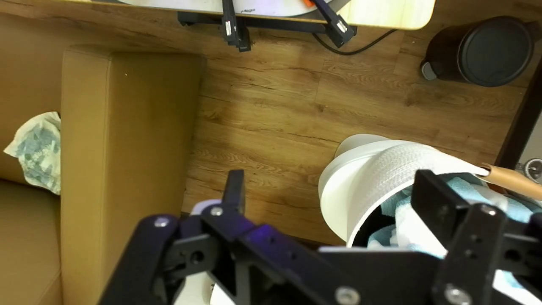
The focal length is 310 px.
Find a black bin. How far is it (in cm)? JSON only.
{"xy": [495, 51], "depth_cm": 92.6}
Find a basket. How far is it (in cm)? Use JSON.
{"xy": [394, 173], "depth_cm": 61.6}
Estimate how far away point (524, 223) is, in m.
0.115
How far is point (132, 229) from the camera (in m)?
0.915
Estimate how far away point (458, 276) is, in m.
0.074
